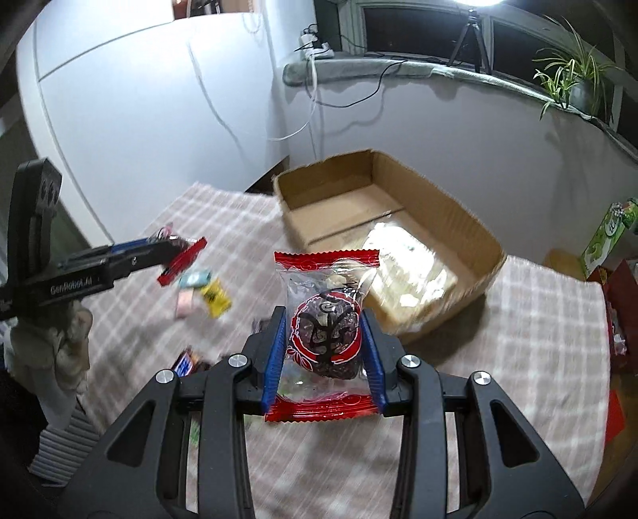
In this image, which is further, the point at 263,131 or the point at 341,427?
the point at 263,131

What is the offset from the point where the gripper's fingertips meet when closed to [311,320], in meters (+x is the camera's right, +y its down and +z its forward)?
(-0.005, -0.008, -0.028)

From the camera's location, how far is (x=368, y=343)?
3.61 inches

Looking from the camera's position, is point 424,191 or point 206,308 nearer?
point 206,308

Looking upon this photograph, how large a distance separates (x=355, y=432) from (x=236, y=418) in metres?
0.15

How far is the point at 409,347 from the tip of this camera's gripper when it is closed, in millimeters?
125

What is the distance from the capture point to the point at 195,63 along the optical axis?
1.226ft

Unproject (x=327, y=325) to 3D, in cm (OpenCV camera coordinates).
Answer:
(0.3, 3.0, 9.9)

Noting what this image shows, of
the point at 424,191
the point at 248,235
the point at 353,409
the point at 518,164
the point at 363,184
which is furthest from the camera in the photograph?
the point at 518,164

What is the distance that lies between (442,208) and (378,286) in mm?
140

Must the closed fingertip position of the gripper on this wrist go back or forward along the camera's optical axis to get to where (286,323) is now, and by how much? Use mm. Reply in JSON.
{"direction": "back", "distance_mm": 22}

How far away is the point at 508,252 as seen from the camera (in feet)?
2.13

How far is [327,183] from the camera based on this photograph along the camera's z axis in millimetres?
361

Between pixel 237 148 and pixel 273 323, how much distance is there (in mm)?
625

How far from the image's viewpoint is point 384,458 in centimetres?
13.9

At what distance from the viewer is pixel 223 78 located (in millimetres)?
461

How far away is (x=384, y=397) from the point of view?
0.07m

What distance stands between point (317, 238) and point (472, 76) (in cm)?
54.2

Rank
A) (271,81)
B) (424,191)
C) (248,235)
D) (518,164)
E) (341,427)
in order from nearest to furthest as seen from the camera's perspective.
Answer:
1. (341,427)
2. (424,191)
3. (248,235)
4. (518,164)
5. (271,81)

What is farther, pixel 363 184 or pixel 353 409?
pixel 363 184

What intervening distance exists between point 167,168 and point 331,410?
0.54 m

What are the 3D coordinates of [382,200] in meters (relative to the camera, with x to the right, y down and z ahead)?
(0.093, -0.078, 0.353)

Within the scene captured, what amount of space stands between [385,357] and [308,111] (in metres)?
0.75

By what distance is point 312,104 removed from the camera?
0.64 metres

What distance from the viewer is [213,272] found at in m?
0.30

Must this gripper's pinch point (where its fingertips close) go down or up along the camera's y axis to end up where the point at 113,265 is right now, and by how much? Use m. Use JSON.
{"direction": "up", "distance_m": 0.028}

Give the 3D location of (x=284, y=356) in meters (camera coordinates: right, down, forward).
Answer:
(-0.016, 0.045, 0.099)
